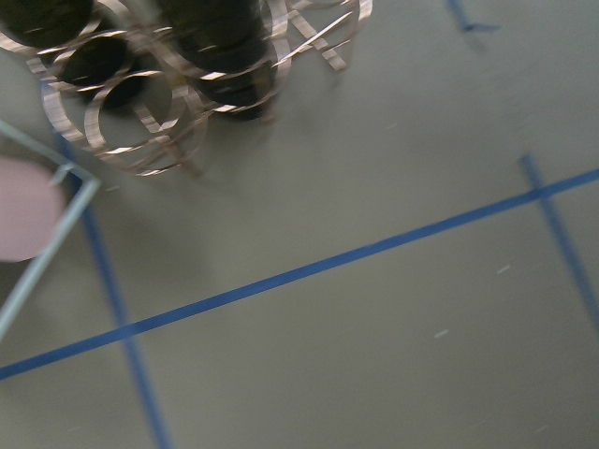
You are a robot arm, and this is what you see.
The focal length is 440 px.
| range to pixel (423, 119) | 0.408 m. |
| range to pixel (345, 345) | 0.381 m. |
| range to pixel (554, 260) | 0.394 m. |
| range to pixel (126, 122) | 0.399 m. |
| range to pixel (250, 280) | 0.386 m. |
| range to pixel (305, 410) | 0.374 m. |
